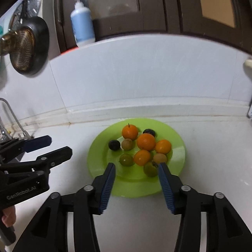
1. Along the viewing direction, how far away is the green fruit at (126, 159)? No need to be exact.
23 centimetres
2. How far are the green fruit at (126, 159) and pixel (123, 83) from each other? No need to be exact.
21 centimetres
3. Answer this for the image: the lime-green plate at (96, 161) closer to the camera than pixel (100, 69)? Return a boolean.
true
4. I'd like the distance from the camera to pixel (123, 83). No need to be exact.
32 centimetres
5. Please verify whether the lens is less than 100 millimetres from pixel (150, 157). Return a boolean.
false
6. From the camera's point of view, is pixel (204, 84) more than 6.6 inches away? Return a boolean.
true
